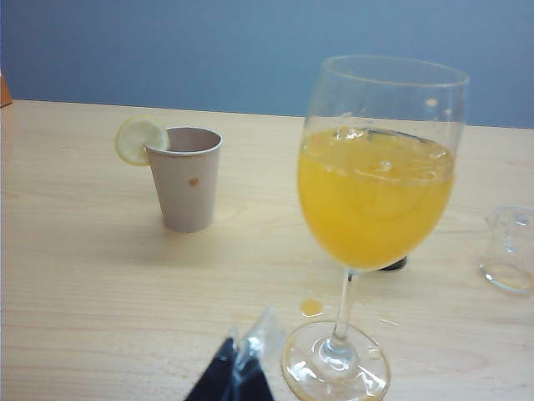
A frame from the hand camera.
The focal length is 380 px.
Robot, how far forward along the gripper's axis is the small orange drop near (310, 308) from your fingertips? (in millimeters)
169 mm
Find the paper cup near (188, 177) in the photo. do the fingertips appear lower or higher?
lower
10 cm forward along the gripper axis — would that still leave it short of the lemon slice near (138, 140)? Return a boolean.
true
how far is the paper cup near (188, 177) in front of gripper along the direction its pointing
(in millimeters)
263 mm
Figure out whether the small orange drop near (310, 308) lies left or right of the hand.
right
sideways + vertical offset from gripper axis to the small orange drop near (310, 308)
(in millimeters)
38 mm to the right, 152 mm down
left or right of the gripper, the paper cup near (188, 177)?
left
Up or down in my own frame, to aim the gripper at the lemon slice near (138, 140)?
down
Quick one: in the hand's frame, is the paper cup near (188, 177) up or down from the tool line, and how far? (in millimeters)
76 mm down
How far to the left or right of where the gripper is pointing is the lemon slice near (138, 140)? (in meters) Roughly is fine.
0.12 m to the left
